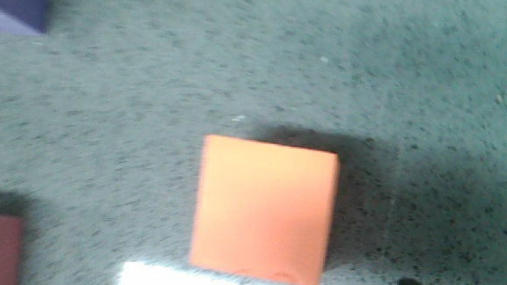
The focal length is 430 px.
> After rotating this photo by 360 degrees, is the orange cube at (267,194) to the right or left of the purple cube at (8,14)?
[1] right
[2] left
1
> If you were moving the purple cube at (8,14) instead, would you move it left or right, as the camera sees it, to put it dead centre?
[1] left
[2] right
2
